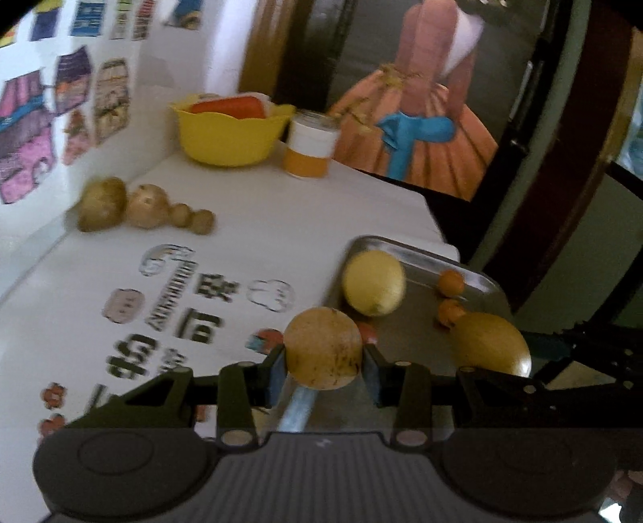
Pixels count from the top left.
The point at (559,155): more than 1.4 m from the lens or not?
no

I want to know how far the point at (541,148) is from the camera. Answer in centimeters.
about 74 cm

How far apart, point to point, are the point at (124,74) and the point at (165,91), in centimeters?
about 12 cm

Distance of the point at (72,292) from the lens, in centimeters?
about 19 cm

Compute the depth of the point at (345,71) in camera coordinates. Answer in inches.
about 26 in

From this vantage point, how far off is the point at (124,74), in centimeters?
about 23 cm

